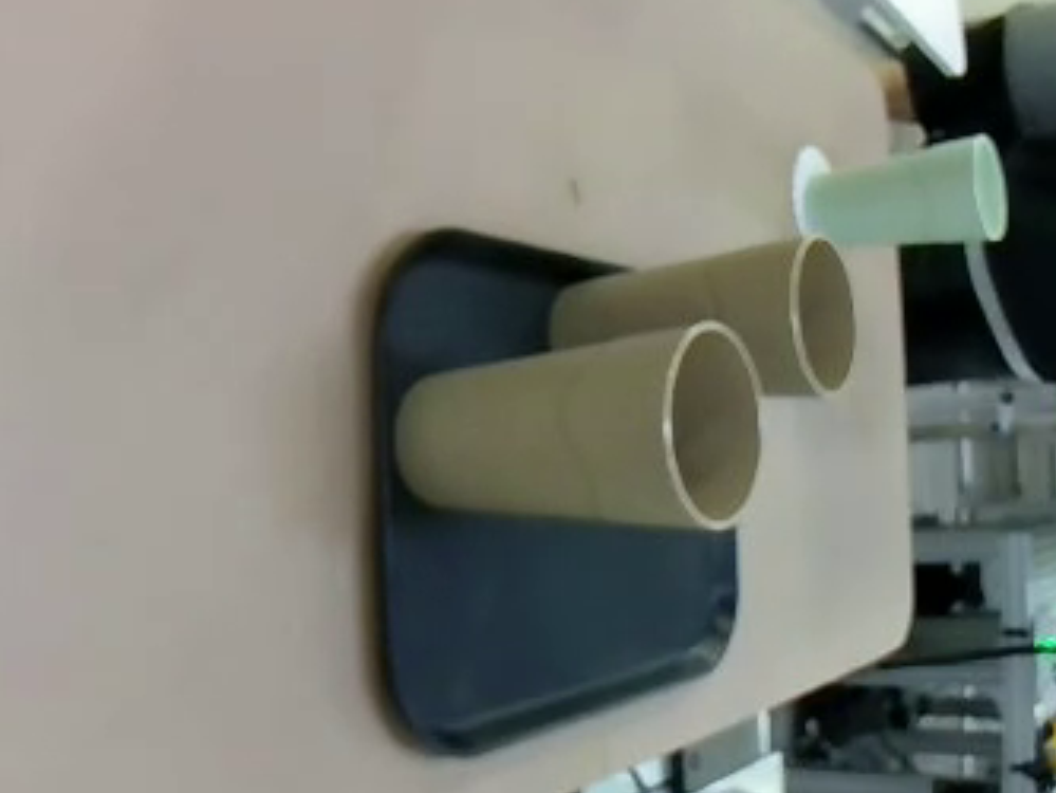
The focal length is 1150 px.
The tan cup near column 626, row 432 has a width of 7cm.
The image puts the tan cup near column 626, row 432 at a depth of 46cm.
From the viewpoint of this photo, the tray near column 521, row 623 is 61cm away.
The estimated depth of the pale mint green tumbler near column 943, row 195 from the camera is 90cm.
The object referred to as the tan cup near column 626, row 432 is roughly 17cm long.
